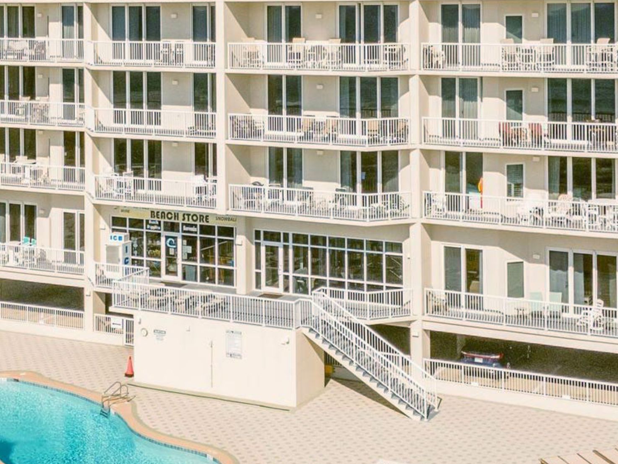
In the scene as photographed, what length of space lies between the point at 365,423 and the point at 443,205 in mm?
7257

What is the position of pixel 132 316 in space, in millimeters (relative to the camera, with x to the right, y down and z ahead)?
(-5955, 2858, 40270)

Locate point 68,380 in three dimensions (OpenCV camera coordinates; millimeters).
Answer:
(-7307, 4519, 36195)

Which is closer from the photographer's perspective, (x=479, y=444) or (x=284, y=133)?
(x=479, y=444)

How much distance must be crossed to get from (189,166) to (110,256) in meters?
4.15

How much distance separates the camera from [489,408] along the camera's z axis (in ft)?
111

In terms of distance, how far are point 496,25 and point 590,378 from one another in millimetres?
10687

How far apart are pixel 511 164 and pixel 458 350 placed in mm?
6080

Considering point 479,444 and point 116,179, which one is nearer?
point 479,444

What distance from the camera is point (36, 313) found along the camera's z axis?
41.2 meters

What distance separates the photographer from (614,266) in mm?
34769

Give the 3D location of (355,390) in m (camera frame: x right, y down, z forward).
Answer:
(1.35, 4.67, 35.57)

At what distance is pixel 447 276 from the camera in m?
36.6

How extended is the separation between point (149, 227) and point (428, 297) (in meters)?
9.91

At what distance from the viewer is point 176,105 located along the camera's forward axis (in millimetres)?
39454

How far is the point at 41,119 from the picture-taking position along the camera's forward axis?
41.0 metres

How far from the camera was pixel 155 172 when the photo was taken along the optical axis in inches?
1566

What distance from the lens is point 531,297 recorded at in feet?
117

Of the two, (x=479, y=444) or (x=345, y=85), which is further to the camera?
(x=345, y=85)

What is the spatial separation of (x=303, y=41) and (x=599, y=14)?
876 centimetres

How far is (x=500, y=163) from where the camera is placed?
35.6 metres
